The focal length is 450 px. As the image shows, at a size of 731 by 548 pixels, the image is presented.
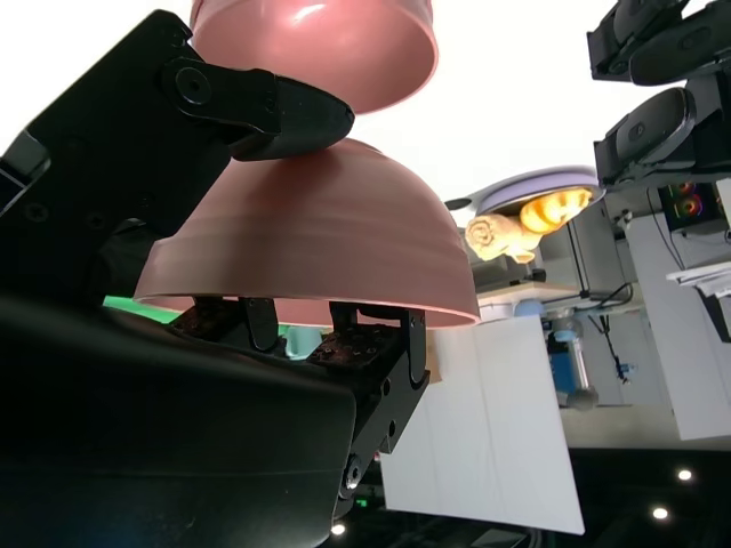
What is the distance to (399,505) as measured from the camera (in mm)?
2391

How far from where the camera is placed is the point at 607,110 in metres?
0.466

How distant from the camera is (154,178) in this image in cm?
7.5

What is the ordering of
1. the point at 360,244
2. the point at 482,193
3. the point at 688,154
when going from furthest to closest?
the point at 482,193 → the point at 688,154 → the point at 360,244

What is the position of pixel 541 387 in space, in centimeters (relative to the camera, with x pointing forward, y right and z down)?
(199.7, 77.1, 49.4)

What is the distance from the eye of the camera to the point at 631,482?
11.781ft

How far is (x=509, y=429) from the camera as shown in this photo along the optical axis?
2067mm

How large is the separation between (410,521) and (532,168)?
14.008 feet

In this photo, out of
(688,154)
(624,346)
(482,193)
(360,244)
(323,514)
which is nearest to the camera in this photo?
(323,514)

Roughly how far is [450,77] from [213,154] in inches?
13.25

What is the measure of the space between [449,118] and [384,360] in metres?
0.374

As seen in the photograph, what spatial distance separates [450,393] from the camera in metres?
2.246

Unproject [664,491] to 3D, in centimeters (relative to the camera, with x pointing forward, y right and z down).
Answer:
(338.8, 225.2, 163.8)

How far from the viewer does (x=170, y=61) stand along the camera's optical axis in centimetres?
7.6

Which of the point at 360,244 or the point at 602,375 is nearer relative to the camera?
the point at 360,244

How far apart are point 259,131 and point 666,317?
3.179m

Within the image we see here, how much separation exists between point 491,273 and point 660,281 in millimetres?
1516

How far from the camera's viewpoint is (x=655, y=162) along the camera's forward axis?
8.38 inches

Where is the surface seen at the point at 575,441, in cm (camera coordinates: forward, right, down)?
(386.0, 178.4, 142.3)

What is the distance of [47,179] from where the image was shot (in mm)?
63

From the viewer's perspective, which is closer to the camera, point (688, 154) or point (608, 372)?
point (688, 154)

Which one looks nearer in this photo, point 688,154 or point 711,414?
point 688,154

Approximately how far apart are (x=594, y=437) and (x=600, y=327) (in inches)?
37.84
